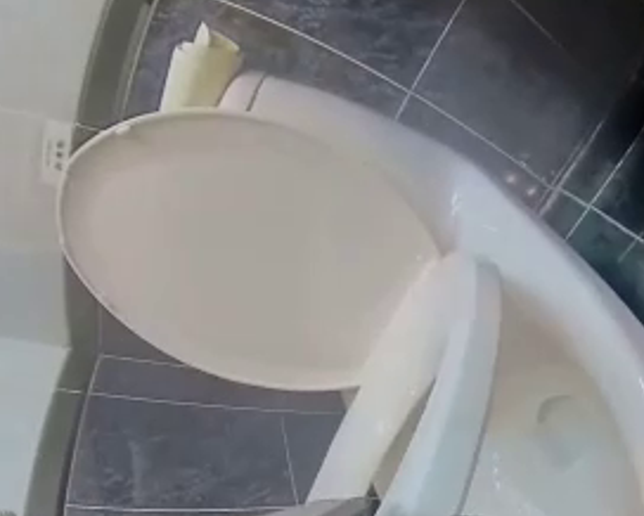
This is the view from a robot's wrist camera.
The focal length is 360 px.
[request] Need the camera-distance difference: the surface at (275, 242) minus the surface at (571, 289). (Unit: inches) Number only.
[reply] 7.4
[request] Any idea how far the surface at (571, 289) is from the surface at (280, 81)? (Unit: inches) Number only.
[reply] 16.0
[request] Tell me the distance between the surface at (413, 183) and the surface at (223, 211). (Unit: inches) Number only.
[reply] 8.6
[request] Given the surface at (413, 183) and the surface at (453, 95), return the one closer to the camera.
[reply] surface at (413, 183)
[request] Judge whether the surface at (280, 81) lies more than 7.1 in away from the camera. Return a boolean.
[reply] True
[request] Are the camera and the surface at (223, 211) separated by more than 10 in? Return a boolean.
[reply] True
[request] What's the as-the-crow-flies distance from the surface at (391, 242) to the surface at (275, 242)? (Unit: inches) Number only.
[reply] 5.4
